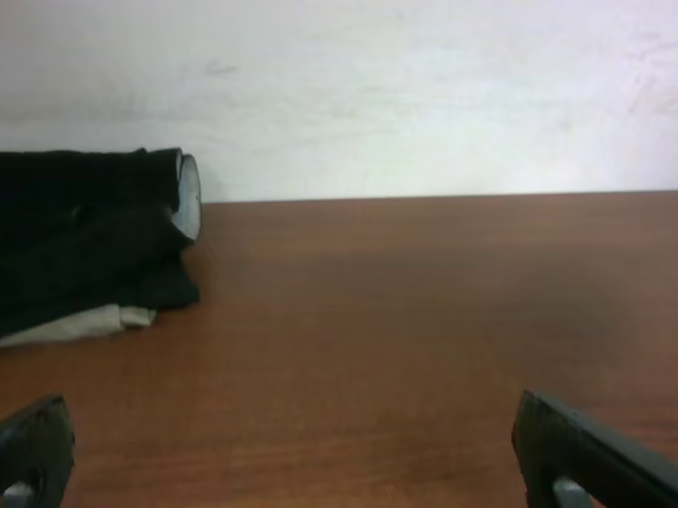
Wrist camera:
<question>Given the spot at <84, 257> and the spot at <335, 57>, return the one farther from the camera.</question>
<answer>spot at <335, 57></answer>
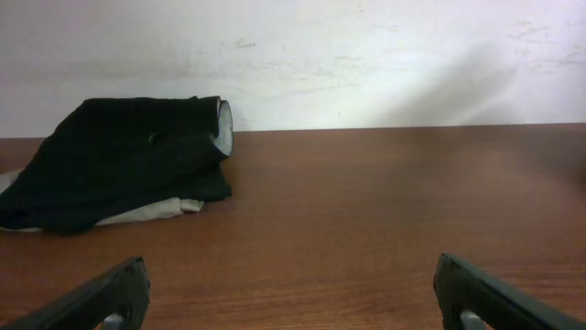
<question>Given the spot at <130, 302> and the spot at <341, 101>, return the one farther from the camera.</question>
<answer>spot at <341, 101></answer>
